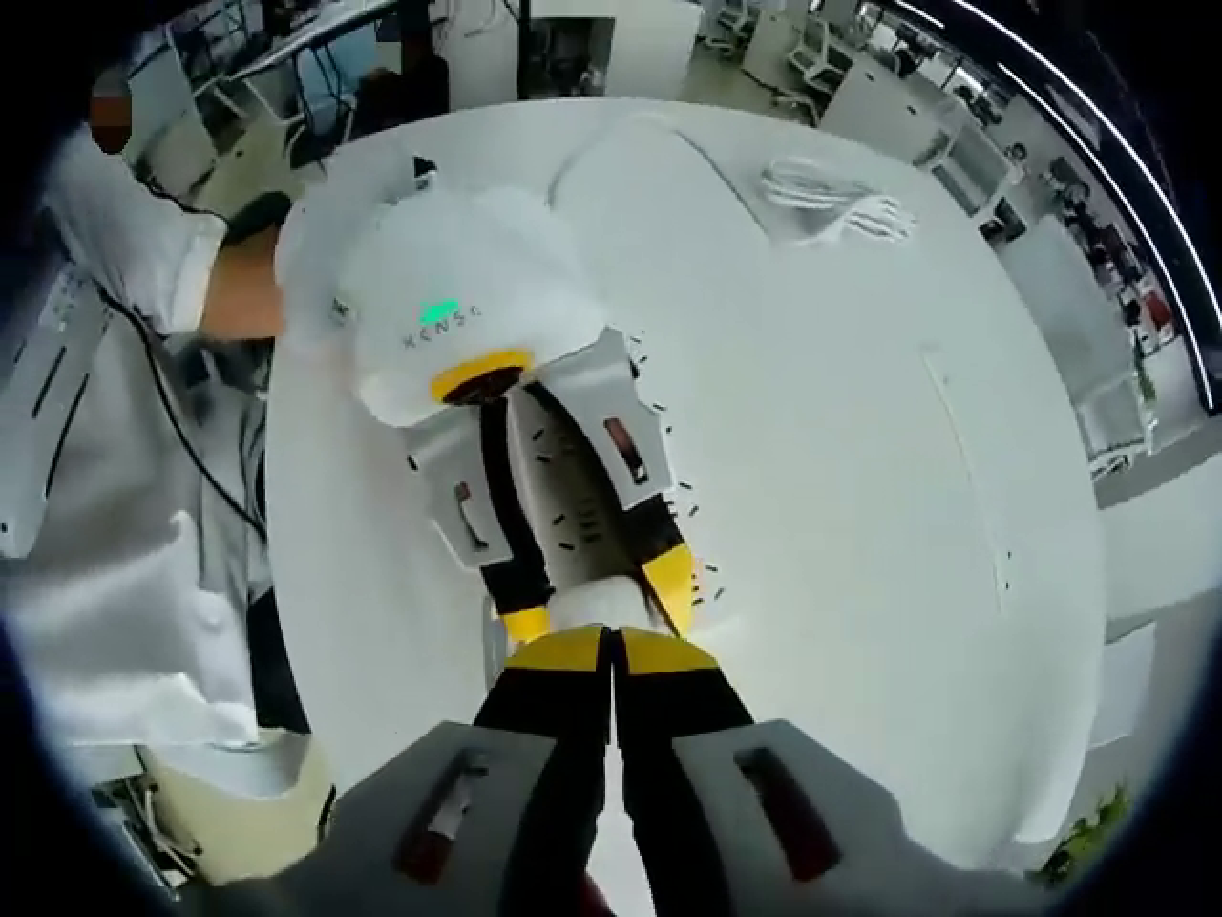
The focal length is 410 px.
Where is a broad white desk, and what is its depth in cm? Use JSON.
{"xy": [860, 478], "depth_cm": 25.7}
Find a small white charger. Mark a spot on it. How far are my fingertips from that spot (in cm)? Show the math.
Where the fingertips would meet: pixel (645, 618), depth ≈ 12.8 cm
Small white charger: pixel (608, 608), depth ≈ 14.2 cm
Forward = object depth - fingertip depth = 14.2 - 12.8 = 1.4 cm
Right of the fingertips ≈ -1.3 cm
Down from the fingertips ≈ 0.2 cm
Total distance = √(forward² + right² + down²) = √(1.4² + (-1.3)² + 0.2²) = 1.9 cm
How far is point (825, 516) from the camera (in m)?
0.244
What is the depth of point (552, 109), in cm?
36.0
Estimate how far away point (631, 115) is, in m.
0.373
